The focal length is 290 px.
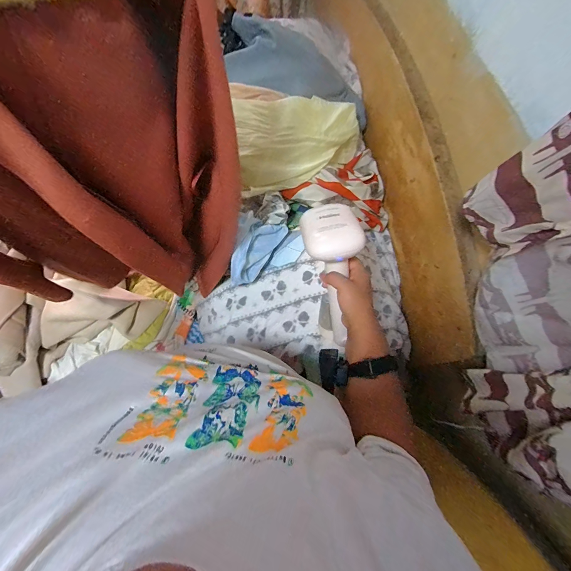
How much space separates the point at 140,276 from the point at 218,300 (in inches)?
15.15

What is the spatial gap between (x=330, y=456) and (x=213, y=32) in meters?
0.488

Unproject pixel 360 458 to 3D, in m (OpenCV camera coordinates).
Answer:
(0.073, 0.170, 0.286)

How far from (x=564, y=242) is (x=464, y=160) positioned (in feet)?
0.800

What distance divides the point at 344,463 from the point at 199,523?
134 millimetres

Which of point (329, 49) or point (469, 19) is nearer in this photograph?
point (469, 19)

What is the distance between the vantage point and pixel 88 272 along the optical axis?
0.708 metres

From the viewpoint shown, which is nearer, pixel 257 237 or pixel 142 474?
pixel 142 474

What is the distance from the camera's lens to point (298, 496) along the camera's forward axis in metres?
0.218

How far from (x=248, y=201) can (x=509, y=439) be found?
73.3cm

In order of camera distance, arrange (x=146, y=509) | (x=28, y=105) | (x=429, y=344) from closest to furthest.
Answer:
(x=146, y=509)
(x=28, y=105)
(x=429, y=344)

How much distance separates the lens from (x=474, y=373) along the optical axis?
1.909 feet

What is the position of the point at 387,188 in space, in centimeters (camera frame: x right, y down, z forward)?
(29.8, -28.3, 84.4)

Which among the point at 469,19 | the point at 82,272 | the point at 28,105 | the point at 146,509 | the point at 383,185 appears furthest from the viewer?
the point at 383,185

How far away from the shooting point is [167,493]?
0.199 m

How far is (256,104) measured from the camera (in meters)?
0.723

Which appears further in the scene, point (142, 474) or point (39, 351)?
point (39, 351)

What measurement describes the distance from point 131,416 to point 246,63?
846 millimetres

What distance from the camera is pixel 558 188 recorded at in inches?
14.92

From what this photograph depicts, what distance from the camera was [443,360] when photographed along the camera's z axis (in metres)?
0.728

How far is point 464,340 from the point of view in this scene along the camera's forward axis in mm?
647

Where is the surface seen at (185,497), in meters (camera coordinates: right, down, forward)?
(-0.068, 0.145, 0.198)

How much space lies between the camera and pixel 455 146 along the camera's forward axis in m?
0.616
